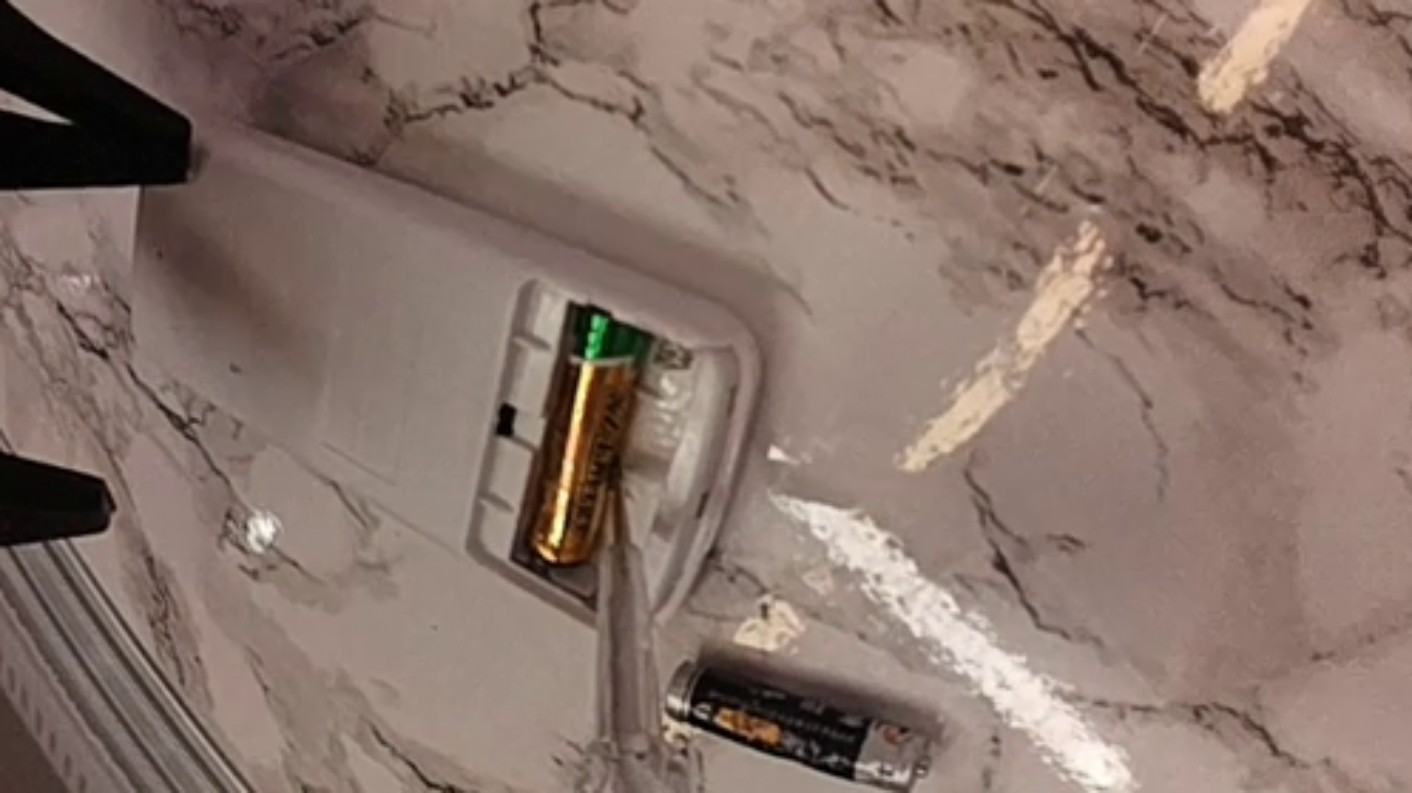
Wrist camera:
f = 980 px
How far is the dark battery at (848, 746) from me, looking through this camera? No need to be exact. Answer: 5 inches from the camera.
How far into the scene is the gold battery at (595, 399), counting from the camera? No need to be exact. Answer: About 6 inches.
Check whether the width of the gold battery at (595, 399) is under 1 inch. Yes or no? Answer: Yes.
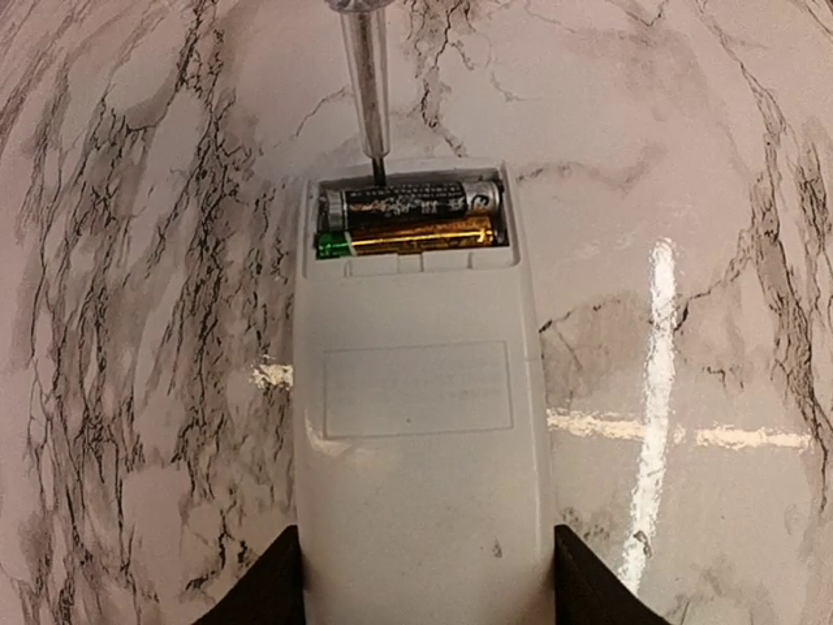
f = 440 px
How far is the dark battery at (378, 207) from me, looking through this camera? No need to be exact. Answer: 4 inches from the camera.
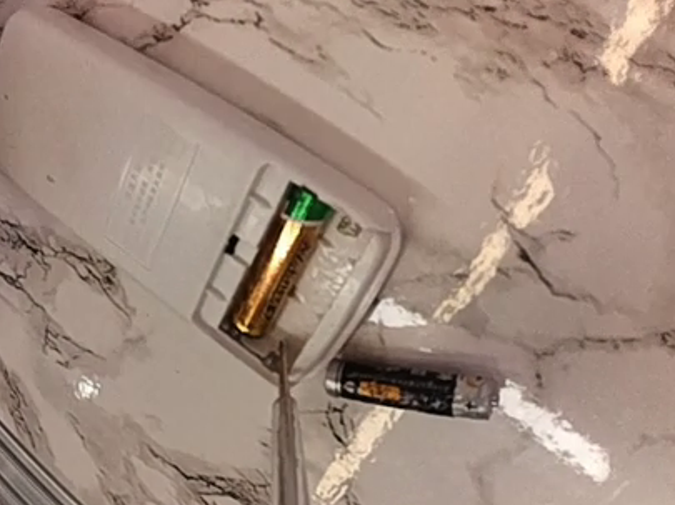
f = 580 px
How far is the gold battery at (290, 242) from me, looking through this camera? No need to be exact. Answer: 5 inches from the camera.
